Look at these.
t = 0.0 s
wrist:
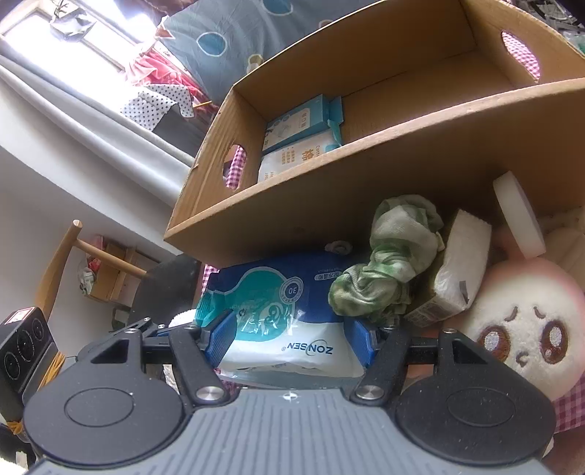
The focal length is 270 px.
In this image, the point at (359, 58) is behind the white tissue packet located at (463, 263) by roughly 6.8 in.
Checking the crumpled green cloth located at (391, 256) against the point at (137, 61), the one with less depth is the crumpled green cloth located at (391, 256).
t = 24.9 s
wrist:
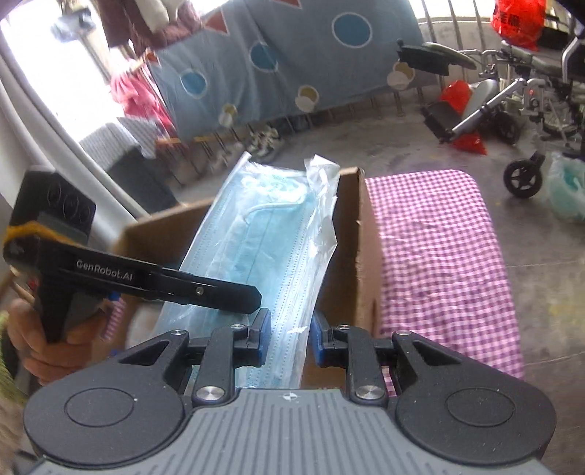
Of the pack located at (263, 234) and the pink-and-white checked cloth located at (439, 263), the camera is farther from the pink-and-white checked cloth.
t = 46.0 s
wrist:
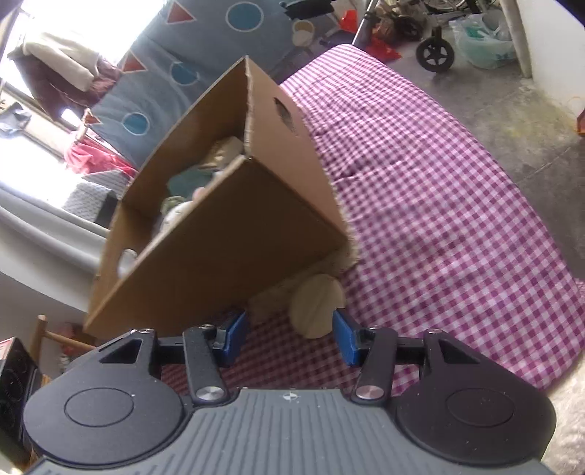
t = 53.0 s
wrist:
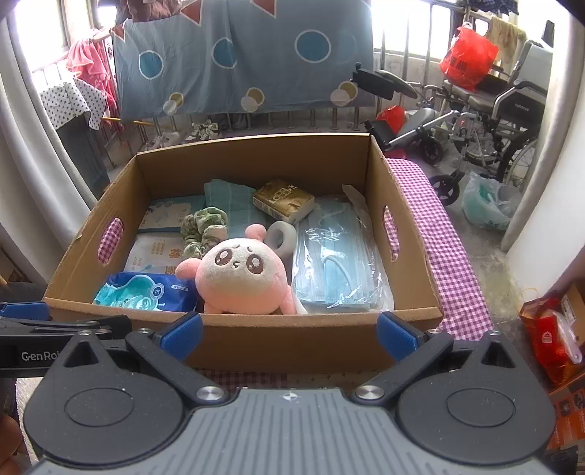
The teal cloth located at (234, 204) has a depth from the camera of 14.5 in.
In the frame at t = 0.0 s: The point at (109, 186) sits 37.2 in from the camera.
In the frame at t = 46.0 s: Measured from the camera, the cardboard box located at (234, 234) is 7.3 in away.
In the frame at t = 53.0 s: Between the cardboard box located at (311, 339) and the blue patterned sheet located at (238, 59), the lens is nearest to the cardboard box.
